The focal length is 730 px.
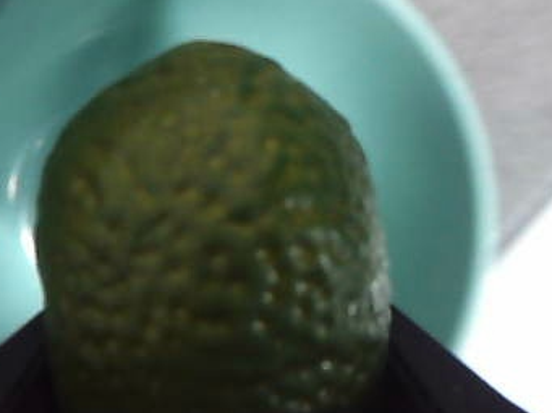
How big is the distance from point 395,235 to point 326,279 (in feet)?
0.29

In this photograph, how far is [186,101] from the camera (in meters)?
0.09

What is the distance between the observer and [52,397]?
100 millimetres

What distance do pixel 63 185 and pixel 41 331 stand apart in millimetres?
28

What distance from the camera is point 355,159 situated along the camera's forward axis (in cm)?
9.4

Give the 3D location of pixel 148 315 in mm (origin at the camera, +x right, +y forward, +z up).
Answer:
(-14, 81, -12)

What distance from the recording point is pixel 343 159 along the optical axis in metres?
0.09

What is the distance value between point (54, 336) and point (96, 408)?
0.01 metres

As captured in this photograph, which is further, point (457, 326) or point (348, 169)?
point (457, 326)

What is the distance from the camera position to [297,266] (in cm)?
8.2

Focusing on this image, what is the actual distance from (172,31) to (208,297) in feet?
0.30

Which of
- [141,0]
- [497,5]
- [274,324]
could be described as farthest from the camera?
[497,5]

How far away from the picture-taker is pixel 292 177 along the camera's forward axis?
3.28 inches

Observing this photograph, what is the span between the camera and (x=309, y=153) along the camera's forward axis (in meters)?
0.09

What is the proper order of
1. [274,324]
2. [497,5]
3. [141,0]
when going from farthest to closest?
[497,5], [141,0], [274,324]

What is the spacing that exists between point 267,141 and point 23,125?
0.10 m

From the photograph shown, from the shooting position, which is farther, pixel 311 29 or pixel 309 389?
pixel 311 29

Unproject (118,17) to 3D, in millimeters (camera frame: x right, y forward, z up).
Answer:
(-33, 151, 40)

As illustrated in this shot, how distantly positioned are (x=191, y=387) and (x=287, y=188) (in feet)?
0.08

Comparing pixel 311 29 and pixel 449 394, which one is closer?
pixel 449 394

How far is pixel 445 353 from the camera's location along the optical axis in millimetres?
103

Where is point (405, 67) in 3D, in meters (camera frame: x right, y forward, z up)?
(0.028, 0.162, 0.031)

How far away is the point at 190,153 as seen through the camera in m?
0.08
